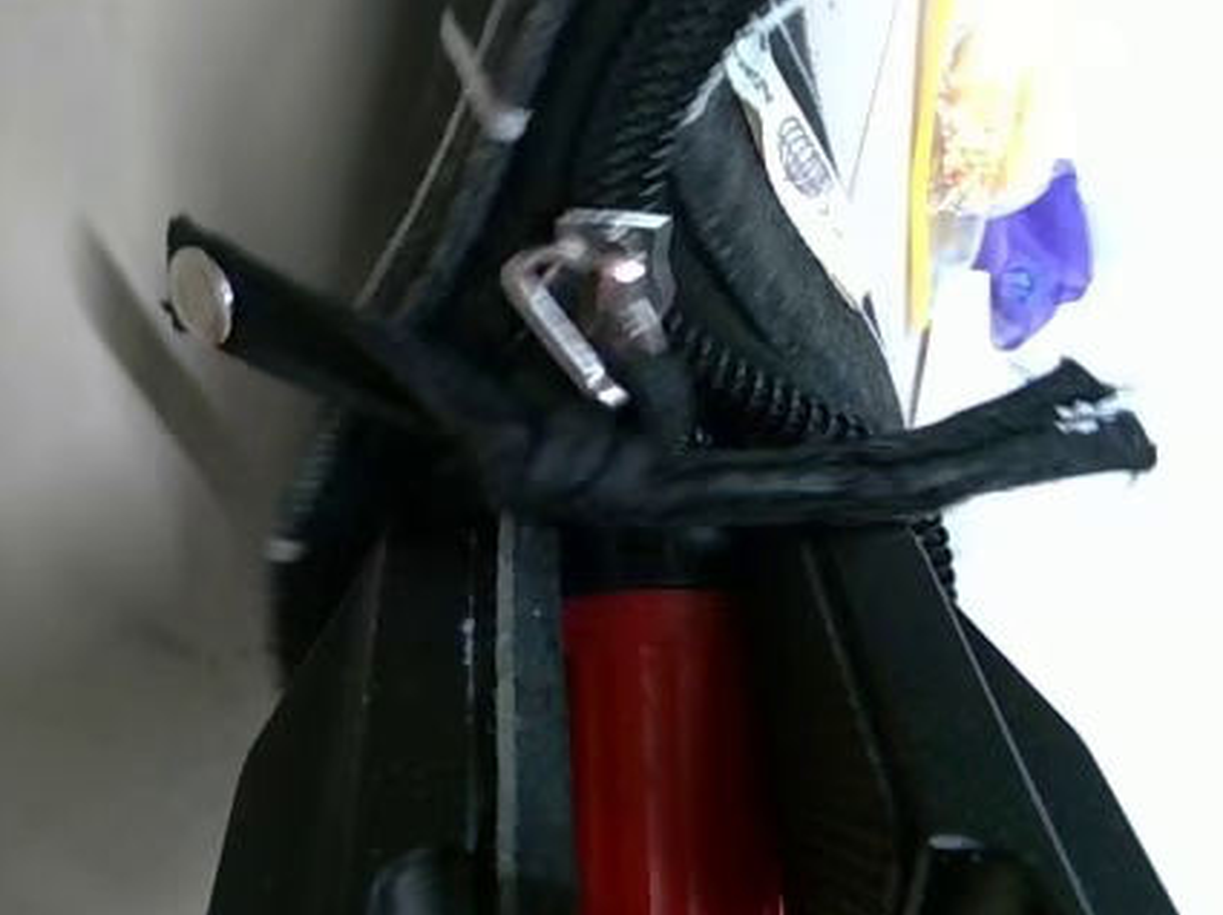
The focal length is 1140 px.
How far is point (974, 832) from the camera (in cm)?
5.8
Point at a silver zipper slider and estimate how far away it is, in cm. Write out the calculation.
Pixel: (611, 257)
Opposite edges: (556, 221), (663, 350)
Size in pixels = sqrt((663 - 556)^2 + (350 - 221)^2) = 168 px
Real size ≈ 1.1 cm
Depth = focal length * real size / size in pixels = 1140 * 1.1 / 168 = 7.5 cm
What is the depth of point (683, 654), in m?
0.075
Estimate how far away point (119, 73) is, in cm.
9.8
